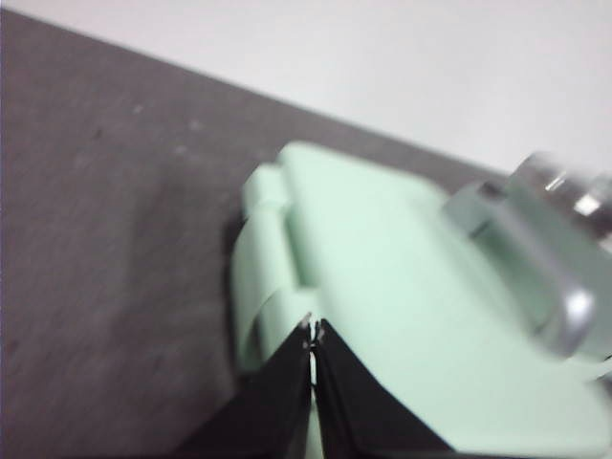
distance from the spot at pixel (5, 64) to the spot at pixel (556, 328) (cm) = 54.8
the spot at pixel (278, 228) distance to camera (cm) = 27.0
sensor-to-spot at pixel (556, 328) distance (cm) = 24.7
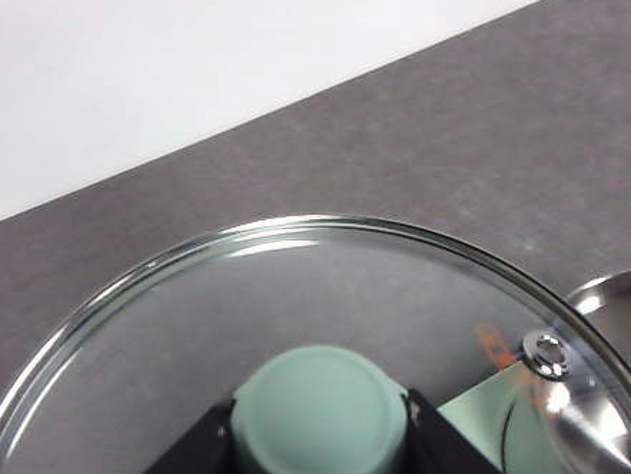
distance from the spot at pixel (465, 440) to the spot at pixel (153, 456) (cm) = 8.6
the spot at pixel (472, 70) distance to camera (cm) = 70.1
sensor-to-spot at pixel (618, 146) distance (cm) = 61.5
